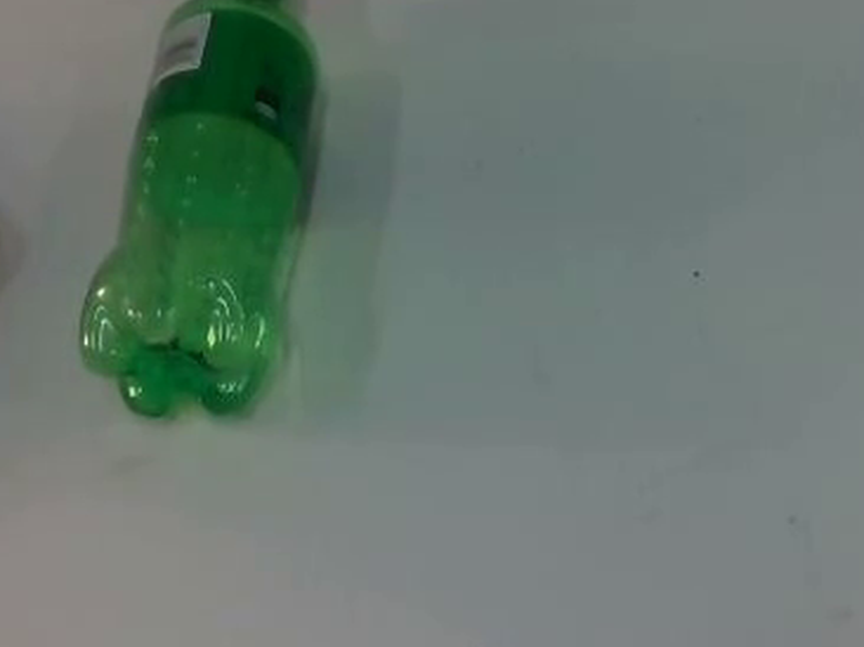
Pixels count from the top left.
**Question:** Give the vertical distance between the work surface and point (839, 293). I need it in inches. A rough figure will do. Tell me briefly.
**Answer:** Its height is 0 inches.

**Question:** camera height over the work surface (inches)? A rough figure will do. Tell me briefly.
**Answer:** The camera is at 15 inches.

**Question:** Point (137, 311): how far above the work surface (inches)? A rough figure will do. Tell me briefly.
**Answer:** It's 2 inches up.

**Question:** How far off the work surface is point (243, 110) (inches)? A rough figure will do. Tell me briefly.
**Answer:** It's 2 inches up.

